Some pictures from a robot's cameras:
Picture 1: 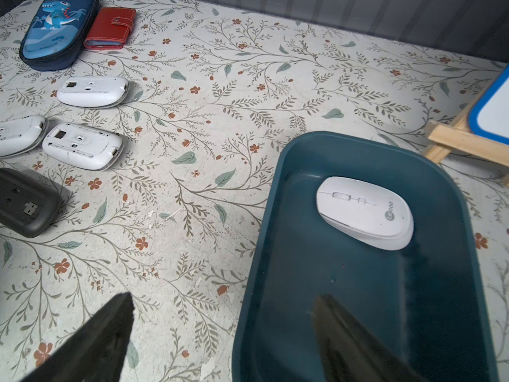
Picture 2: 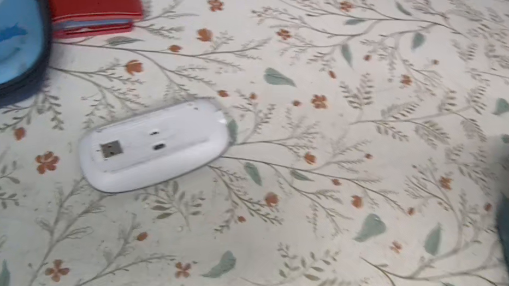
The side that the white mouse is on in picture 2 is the left.
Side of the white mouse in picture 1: right.
